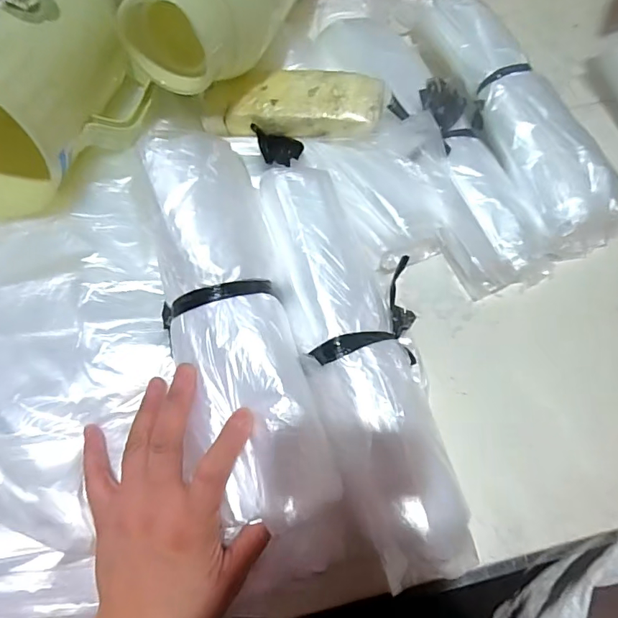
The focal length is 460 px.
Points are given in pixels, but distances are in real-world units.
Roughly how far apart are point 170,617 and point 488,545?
227 millimetres

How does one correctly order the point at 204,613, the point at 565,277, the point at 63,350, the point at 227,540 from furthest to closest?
the point at 565,277 → the point at 63,350 → the point at 227,540 → the point at 204,613

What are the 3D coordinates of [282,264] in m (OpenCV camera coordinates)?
(-0.021, -0.035, 0.365)

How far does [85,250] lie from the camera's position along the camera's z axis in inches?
15.22

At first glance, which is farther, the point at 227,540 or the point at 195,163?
the point at 195,163

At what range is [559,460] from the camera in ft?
1.218

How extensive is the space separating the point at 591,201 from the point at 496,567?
30.6 cm

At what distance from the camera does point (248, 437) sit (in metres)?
0.305

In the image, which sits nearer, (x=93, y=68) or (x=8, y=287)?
(x=8, y=287)

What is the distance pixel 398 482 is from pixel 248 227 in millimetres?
217

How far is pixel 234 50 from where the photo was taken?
1.304 feet

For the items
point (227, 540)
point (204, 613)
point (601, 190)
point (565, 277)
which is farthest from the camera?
point (565, 277)

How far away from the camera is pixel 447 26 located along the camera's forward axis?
493 millimetres

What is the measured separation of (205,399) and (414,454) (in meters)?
0.148

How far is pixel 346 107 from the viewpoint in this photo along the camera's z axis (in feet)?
1.412

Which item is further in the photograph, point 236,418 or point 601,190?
point 601,190

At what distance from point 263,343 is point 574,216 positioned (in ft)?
0.959

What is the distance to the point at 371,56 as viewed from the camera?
20.23 inches

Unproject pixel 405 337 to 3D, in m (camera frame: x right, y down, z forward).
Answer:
(0.085, 0.025, 0.407)

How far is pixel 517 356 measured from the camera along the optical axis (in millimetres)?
406

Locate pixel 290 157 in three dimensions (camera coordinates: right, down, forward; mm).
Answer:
(-17, -143, 441)

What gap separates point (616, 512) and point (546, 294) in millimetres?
187

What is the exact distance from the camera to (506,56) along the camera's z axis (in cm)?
46.6
